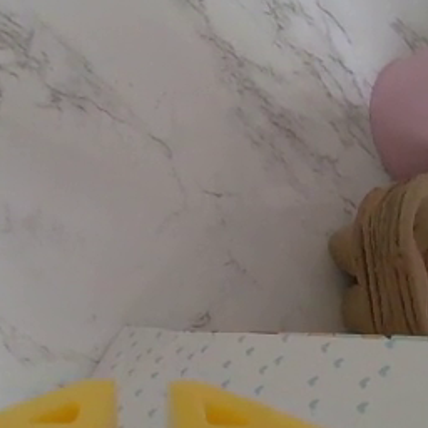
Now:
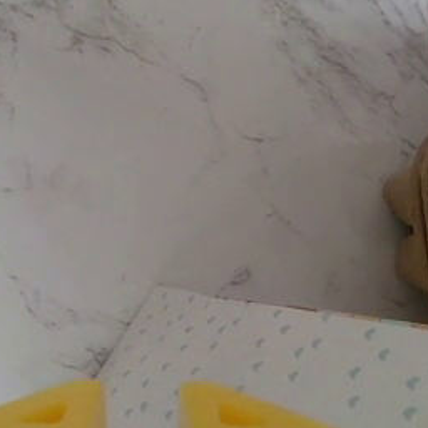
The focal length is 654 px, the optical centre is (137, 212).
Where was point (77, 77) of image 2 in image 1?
[55, 131]
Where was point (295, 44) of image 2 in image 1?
[249, 110]
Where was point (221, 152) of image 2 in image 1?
[184, 205]
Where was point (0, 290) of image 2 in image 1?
out of view
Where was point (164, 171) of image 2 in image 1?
[132, 219]
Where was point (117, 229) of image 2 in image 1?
[89, 272]
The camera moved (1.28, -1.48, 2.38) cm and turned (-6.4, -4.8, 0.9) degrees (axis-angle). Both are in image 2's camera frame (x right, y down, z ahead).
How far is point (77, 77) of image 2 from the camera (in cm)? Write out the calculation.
Same point in image 1: (55, 131)
Lens distortion: small
With the camera's turn undone = (55, 131) rotated by (6.4, 4.8, -0.9) degrees = (107, 57)
Shift in x = 107 - 77 = 30 px
Pixels from centre = 107 - 137 = -30 px
Depth = (focal length · move right - pixels from centre · move ahead) / shift = (654 · 1.28 - (-30) · 2.38) / 30 = (837.12 - (-71.4)) / 30 = 908.52 / 30 = 30.3 cm
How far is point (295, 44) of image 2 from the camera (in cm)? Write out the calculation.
Same point in image 1: (249, 110)
Lens distortion: small
With the camera's turn undone = (249, 110) rotated by (6.4, 4.8, -0.9) degrees = (308, 29)
Shift in y = 29 - 44 = -15 px
Pixels from centre = 29 - 212 = -183 px
Depth = (focal length · move down - pixels from centre · move ahead) / shift = (654 · (-1.48) - (-183) · 2.38) / (-15) = (-967.92 - (-435.54)) / (-15) = -532.38 / (-15) = 35.5 cm
